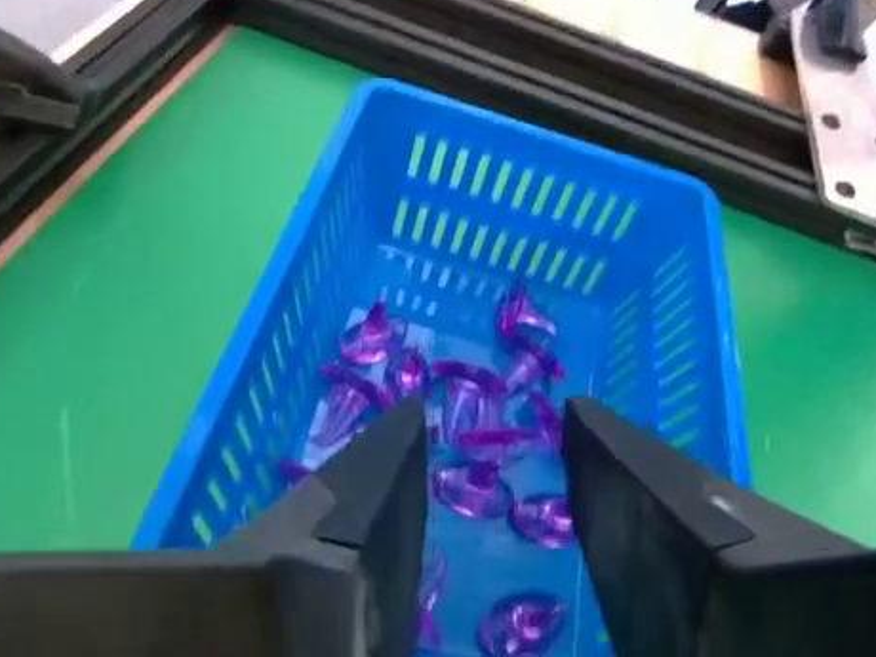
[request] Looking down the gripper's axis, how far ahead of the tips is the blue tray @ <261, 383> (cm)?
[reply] 2.1 centimetres
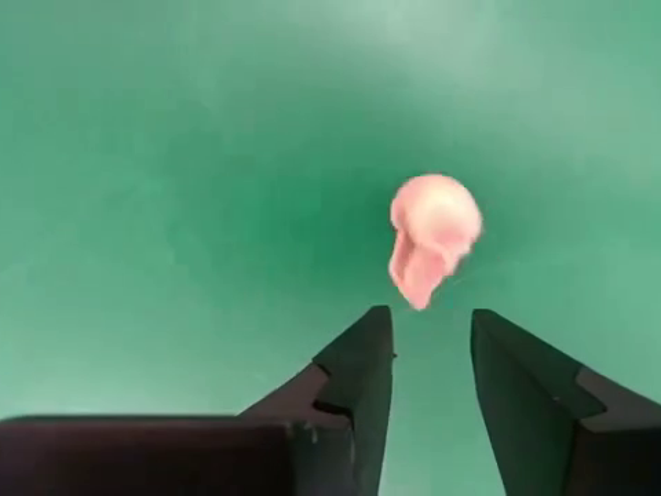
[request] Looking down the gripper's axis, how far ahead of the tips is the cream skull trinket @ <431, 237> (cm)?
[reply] 1.7 centimetres
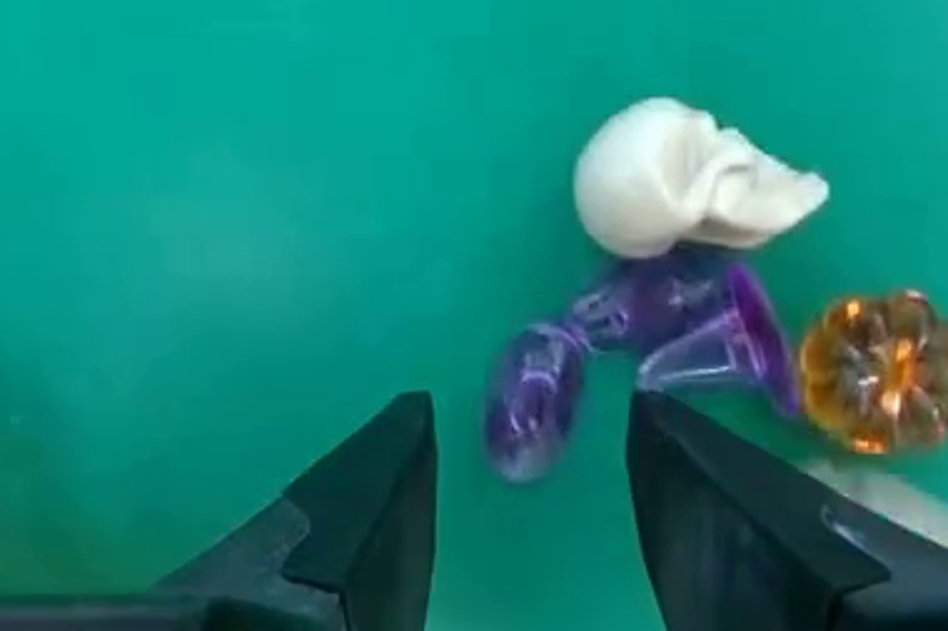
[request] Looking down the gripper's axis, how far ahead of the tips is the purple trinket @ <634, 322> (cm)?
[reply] 1.3 centimetres
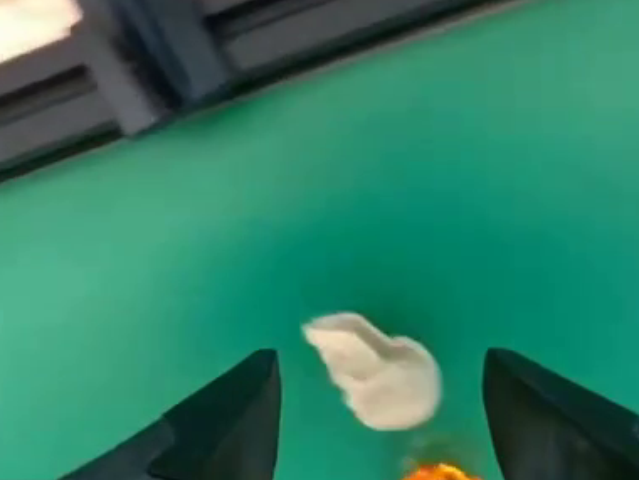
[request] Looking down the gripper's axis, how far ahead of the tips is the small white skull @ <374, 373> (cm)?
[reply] 0.5 centimetres
